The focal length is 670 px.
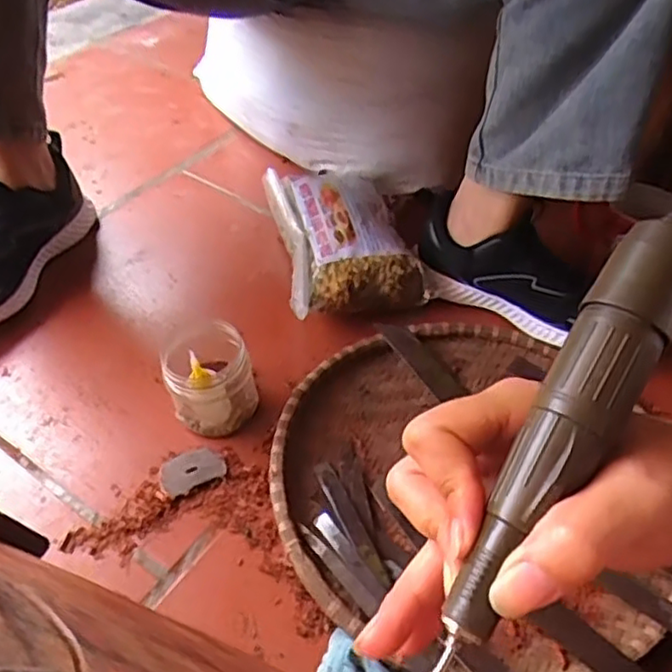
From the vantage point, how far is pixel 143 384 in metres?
0.642

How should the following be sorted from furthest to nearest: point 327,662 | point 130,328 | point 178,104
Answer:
point 178,104, point 130,328, point 327,662

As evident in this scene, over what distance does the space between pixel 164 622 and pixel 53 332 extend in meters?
0.503

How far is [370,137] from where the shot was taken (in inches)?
31.55

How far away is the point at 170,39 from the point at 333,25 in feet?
1.846

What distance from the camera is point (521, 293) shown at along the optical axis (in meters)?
0.652

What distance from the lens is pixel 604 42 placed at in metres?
0.505

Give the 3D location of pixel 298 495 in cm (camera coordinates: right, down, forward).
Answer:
(-3.0, 12.9, 54.0)

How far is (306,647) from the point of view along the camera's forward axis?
0.479 meters

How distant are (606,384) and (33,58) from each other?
2.152 feet

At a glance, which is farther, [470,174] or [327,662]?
[470,174]

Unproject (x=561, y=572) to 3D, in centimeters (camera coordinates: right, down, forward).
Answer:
(6.3, 6.6, 18.7)

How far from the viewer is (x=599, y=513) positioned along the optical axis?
0.189m

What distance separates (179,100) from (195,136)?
89mm

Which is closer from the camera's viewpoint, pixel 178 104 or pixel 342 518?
pixel 342 518

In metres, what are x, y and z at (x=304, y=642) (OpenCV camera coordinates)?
(-0.022, 0.222, 0.481)

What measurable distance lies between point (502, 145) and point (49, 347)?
1.611ft

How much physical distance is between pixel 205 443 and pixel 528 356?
1.058 feet

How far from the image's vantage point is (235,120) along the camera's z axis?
0.965 metres

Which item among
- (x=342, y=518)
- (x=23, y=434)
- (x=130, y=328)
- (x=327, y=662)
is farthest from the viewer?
(x=130, y=328)

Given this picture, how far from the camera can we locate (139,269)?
2.492 ft

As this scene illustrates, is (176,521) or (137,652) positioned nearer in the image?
(137,652)

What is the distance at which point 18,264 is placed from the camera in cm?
70.1
